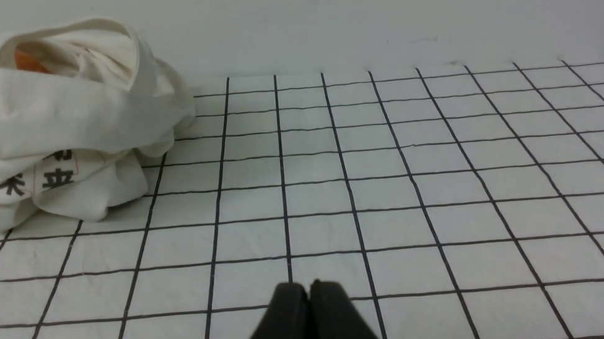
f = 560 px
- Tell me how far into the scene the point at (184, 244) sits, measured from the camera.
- 0.364 meters
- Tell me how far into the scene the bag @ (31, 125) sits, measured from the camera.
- 0.316 meters
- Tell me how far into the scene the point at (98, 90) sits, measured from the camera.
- 0.329 meters
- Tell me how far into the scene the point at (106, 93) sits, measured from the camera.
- 0.330 meters
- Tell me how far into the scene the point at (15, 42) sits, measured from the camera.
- 0.354 meters
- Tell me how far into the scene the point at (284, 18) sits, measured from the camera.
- 0.534 meters
